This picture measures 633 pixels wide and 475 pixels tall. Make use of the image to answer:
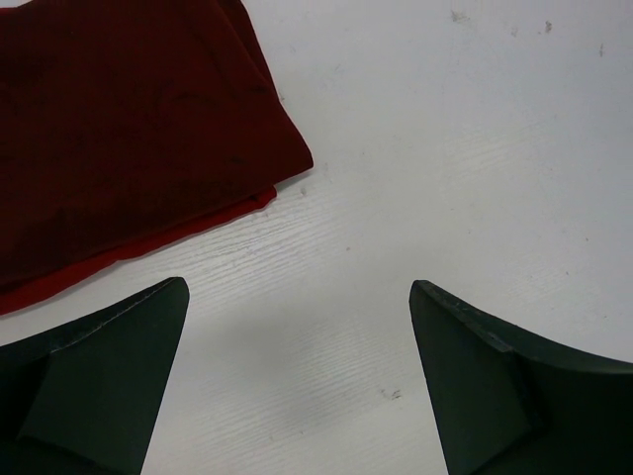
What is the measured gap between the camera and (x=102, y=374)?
9.0 cm

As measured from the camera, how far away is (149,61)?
11.19 inches

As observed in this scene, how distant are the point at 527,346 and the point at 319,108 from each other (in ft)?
0.982

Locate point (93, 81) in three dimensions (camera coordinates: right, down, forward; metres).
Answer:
(-0.162, -0.120, 0.283)

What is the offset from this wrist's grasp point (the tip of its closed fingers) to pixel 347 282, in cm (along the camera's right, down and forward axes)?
(3.6, 1.6, 18.1)

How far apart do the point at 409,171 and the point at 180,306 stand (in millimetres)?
259

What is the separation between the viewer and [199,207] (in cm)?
28.3

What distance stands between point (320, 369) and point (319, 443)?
0.060 metres

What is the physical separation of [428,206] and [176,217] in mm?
214

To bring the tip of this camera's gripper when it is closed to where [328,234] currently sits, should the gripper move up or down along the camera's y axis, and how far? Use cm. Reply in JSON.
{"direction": "up", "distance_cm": 2.5}

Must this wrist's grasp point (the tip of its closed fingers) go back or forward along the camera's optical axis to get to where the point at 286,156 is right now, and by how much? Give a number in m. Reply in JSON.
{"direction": "forward", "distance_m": 0.152}

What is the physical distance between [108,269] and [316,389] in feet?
0.640

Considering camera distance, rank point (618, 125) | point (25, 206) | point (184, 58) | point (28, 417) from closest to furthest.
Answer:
point (28, 417) < point (25, 206) < point (184, 58) < point (618, 125)

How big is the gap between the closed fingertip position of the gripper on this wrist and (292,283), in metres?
0.177

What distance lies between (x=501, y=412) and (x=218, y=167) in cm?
24.7

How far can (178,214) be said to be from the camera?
0.280 meters

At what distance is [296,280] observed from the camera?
326 millimetres

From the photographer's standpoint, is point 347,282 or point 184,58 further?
point 347,282

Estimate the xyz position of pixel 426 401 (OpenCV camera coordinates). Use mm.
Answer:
(98, 135, 329)

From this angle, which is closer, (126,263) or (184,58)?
(184,58)

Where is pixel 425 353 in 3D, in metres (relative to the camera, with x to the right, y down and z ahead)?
(0.038, 0.037, 0.131)

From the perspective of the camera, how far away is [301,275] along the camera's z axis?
0.327 meters

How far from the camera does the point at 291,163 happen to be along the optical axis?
0.303m

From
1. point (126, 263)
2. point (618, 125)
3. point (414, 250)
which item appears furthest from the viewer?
point (618, 125)

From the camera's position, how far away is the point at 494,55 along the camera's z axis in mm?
368

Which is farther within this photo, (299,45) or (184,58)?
(299,45)

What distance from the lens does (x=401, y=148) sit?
0.348 m
